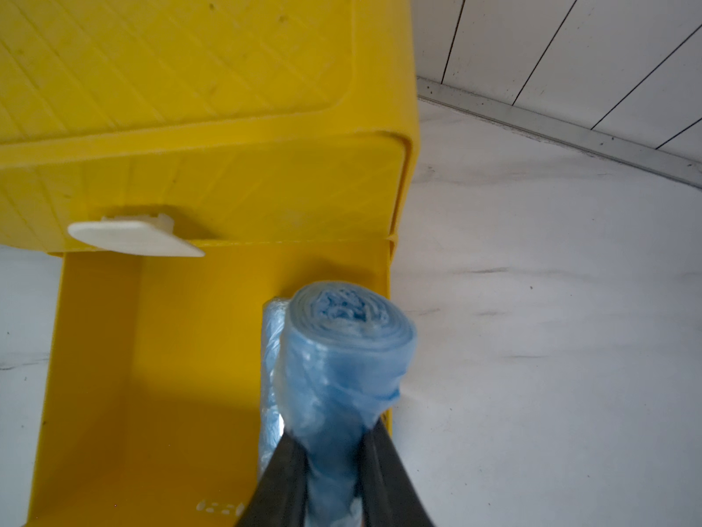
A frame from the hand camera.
[request] Give me the range from the camera to the point at x=402, y=57. I need it in cm.
[reply] 6.8cm.
[request] Depth of the point at x=161, y=59 from the viewer? I need it in cm.
[reply] Somewhere near 7.5cm.
[request] The point at x=228, y=232 or the point at x=628, y=176, which one's closer?
[reply] The point at x=228, y=232, I think.
[request] Compute the depth of the point at x=167, y=29 in camera coordinates. I need it in cm.
[reply] Approximately 7.7cm.
[request] Please tell me the depth of the point at x=467, y=317 as seen from the camera. I need it in cm.
[reply] It's roughly 26.7cm from the lens.
